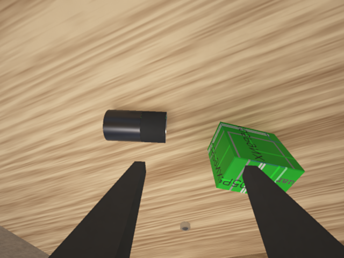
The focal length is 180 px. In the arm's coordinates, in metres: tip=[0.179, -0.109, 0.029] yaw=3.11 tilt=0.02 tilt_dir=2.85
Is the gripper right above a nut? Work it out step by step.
Nut: at (185, 226)
Going straight down, the gripper lands at: (186, 105)
Offset right in the image ≈ 0.008 m
Offset up in the image ≈ -0.226 m
Image right, in the arm's axes = (cos(yaw), sin(yaw)) = (cos(3.11), sin(3.11)) = (-1.000, 0.032)
Image up, in the arm's axes = (-sin(yaw), cos(yaw)) = (-0.032, -1.000)
Move = offset right * image right + offset up * image up = 0.008 * (-1.000, 0.032) + (-0.226) * (-0.032, -1.000) = (-0.001, 0.226) m
New position = tip + move = (0.179, -0.109) + (-0.001, 0.226) = (0.178, 0.117) m
Distance to move = sqrt((-0.001)^2 + 0.226^2) = 0.226 m
Lined up (within 0.02 m)? 0.226 >= 0.02, so no
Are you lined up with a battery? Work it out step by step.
Battery: at (135, 125)
Going straight down, the gripper lands at: (186, 105)
Offset right in the image ≈ -0.051 m
Offset up in the image ≈ -0.009 m
Image right, in the arm's axes = (cos(yaw), sin(yaw)) = (cos(3.11), sin(3.11)) = (-1.000, 0.032)
Image up, in the arm's axes = (-sin(yaw), cos(yaw)) = (-0.032, -1.000)
Move = offset right * image right + offset up * image up = -0.051 * (-1.000, 0.032) + (-0.009) * (-0.032, -1.000) = (0.051, 0.007) m
New position = tip + move = (0.179, -0.109) + (0.051, 0.007) = (0.230, -0.102) m
Distance to move = sqrt(0.051^2 + 0.007^2) = 0.051 m
Lined up (within 0.02 m)? 0.051 >= 0.02, so no
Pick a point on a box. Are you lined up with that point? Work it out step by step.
Box: at (250, 151)
Going straight down, the gripper lands at: (186, 105)
Offset right in the image ≈ 0.058 m
Offset up in the image ≈ -0.024 m
Image right, in the arm's axes = (cos(yaw), sin(yaw)) = (cos(3.11), sin(3.11)) = (-1.000, 0.032)
Image up, in the arm's axes = (-sin(yaw), cos(yaw)) = (-0.032, -1.000)
Move = offset right * image right + offset up * image up = 0.058 * (-1.000, 0.032) + (-0.024) * (-0.032, -1.000) = (-0.057, 0.026) m
New position = tip + move = (0.179, -0.109) + (-0.057, 0.026) = (0.122, -0.083) m
Distance to move = sqrt((-0.057)^2 + 0.026^2) = 0.063 m
Lined up (within 0.02 m)? 0.063 >= 0.02, so no
